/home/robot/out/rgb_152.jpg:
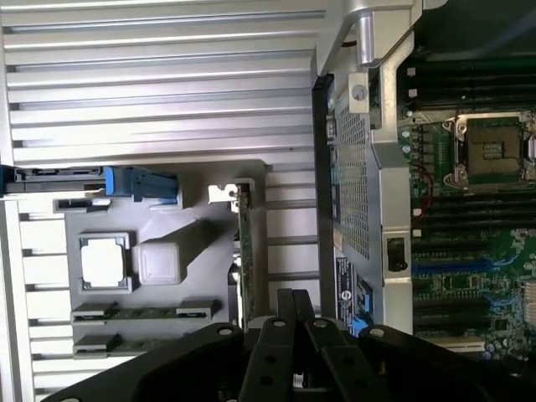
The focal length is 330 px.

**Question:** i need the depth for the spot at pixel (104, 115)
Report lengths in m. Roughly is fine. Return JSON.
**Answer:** {"estimate_m": 0.36}

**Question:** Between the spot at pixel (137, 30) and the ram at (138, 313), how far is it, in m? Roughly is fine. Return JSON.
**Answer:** {"estimate_m": 0.30}

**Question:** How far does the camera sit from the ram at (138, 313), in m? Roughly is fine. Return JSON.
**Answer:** {"estimate_m": 0.34}

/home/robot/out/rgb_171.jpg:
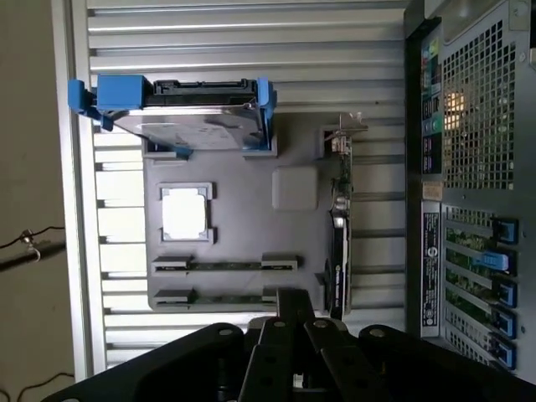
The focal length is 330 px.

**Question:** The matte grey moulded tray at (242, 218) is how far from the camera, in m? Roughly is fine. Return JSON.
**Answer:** {"estimate_m": 0.35}

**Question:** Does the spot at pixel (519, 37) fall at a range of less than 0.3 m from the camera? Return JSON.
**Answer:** {"estimate": true}

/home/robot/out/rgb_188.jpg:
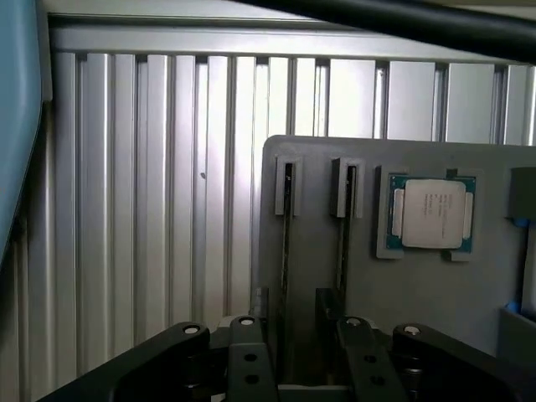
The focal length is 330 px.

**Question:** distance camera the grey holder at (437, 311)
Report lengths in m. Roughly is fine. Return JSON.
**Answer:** {"estimate_m": 0.22}

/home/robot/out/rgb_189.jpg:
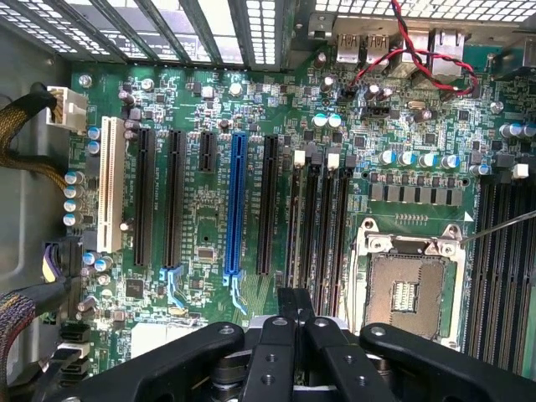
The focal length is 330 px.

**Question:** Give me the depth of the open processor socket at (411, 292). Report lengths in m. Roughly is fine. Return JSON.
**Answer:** {"estimate_m": 0.22}

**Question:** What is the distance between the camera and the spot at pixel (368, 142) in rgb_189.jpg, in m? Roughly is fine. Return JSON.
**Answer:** {"estimate_m": 0.22}

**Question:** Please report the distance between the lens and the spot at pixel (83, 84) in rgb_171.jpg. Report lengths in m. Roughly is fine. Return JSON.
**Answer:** {"estimate_m": 0.18}

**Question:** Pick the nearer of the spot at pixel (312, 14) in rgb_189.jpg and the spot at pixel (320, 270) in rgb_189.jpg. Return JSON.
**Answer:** {"estimate": "spot at pixel (312, 14) in rgb_189.jpg"}

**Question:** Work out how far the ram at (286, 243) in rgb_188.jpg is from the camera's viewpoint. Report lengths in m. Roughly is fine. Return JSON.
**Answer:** {"estimate_m": 0.20}

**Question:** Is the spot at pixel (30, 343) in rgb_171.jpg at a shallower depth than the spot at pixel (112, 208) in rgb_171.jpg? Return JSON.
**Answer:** {"estimate": false}

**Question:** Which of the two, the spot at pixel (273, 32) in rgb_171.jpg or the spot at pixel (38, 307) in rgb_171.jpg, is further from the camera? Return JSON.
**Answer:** {"estimate": "spot at pixel (38, 307) in rgb_171.jpg"}

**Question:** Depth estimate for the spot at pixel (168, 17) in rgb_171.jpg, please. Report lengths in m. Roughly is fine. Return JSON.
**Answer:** {"estimate_m": 0.34}

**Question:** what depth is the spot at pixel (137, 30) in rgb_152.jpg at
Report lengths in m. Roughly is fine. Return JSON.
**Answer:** {"estimate_m": 0.35}

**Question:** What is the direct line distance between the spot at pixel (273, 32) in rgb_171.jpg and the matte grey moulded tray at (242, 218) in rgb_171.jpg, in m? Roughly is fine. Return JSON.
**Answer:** {"estimate_m": 0.20}

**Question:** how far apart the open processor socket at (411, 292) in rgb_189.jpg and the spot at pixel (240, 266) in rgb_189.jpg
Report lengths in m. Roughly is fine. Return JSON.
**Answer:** {"estimate_m": 0.12}

